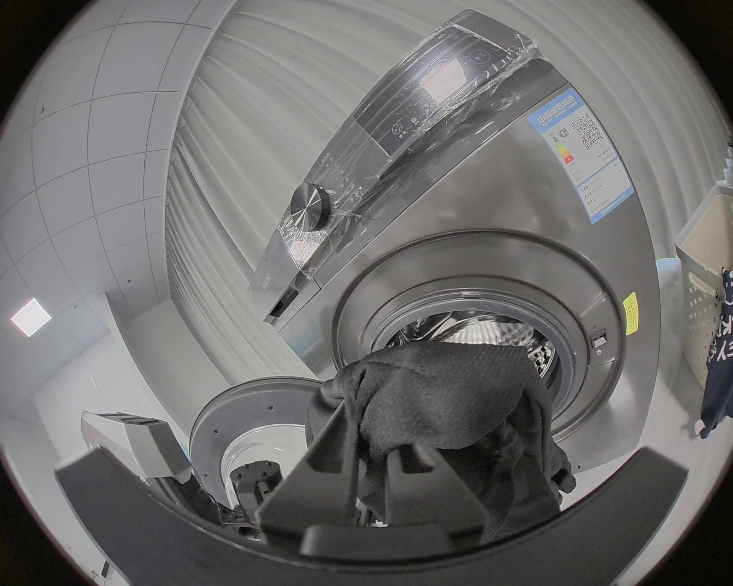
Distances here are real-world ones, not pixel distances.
What distance separates point (x=218, y=258) from point (x=225, y=342)? 1.26 metres
What distance separates point (x=242, y=442) from point (x=390, y=224)? 0.44 metres
What distance separates point (x=240, y=266) from point (x=517, y=292)? 1.47 metres
Quick one: depth of point (x=240, y=266)? The camera is 1.21 metres from point (x=240, y=266).
Camera-to-point (x=242, y=442) range? Point (x=242, y=442) sits about 0.27 metres away.
